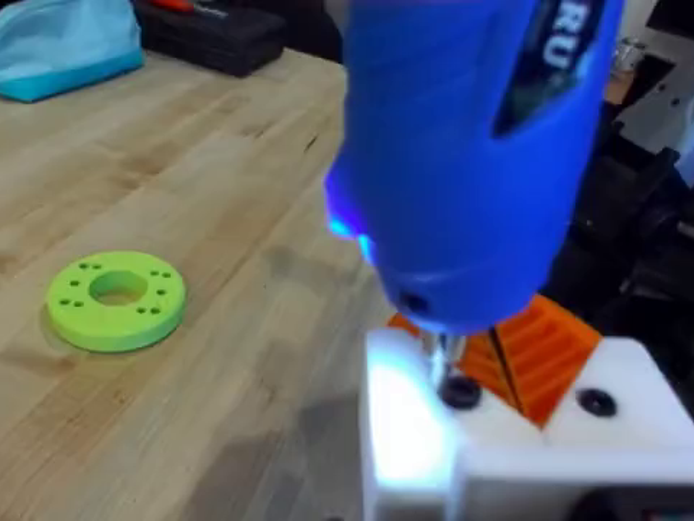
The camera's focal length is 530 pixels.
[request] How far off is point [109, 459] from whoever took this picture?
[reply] 11.2 inches or so.
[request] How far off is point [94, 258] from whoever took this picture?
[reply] 14.9 inches or so.
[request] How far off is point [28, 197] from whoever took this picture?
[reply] 17.8 inches or so.
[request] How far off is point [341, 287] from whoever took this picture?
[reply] 17.4 inches or so.
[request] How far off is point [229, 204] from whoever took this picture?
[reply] 20.0 inches or so.
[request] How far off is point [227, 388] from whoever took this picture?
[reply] 13.3 inches or so.
